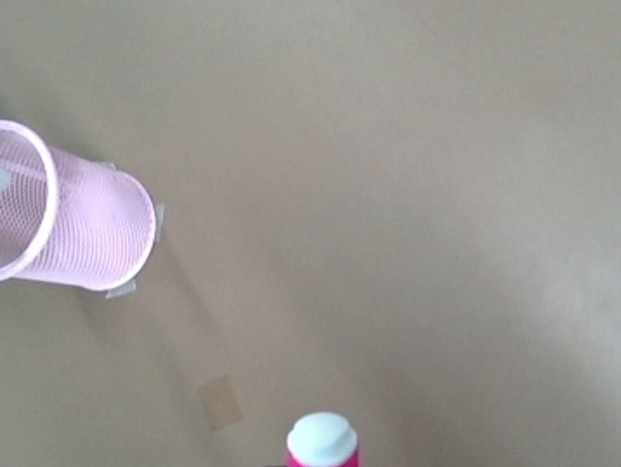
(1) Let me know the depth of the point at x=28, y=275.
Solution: about 393 mm
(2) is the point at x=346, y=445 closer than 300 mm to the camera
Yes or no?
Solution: yes
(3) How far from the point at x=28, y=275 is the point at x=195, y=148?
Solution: about 130 mm
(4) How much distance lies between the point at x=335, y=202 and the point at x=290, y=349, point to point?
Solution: about 94 mm
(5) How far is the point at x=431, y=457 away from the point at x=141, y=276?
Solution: about 220 mm
